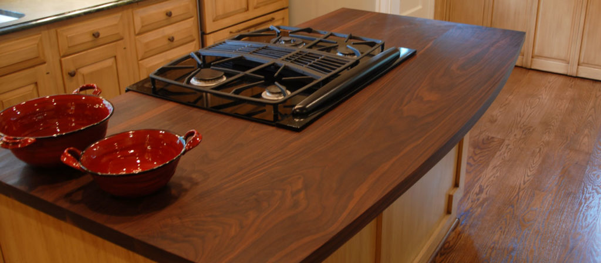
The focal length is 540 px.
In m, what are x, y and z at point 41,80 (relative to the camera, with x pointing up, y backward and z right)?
(0.23, -2.42, -1.16)

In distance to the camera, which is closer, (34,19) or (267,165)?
(267,165)

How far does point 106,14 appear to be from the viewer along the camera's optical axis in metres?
2.61

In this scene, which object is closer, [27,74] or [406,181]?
[406,181]

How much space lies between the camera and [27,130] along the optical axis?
3.81ft

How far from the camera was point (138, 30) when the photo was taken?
2801 mm

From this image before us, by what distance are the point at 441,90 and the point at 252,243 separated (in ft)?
2.71

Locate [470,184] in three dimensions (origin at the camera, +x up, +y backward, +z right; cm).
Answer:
(-26, -271, 86)

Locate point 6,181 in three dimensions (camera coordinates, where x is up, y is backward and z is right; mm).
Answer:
(-97, -1060, -575)

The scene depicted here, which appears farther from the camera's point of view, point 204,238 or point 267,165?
point 267,165

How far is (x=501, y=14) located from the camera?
4289 millimetres

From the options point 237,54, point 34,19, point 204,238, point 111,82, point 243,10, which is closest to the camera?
point 204,238

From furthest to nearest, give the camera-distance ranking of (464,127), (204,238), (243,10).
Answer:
1. (243,10)
2. (464,127)
3. (204,238)

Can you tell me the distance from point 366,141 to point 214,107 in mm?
409

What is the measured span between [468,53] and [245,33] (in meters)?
0.76

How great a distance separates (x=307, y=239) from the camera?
2.87ft

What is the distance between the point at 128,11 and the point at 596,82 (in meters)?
3.32

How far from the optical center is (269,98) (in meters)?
1.35

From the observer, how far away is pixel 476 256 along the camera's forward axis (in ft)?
7.23

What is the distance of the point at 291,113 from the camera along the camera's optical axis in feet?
4.34

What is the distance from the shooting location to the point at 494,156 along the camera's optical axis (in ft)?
9.75

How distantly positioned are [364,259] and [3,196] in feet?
2.81

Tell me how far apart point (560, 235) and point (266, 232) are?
1.85 m
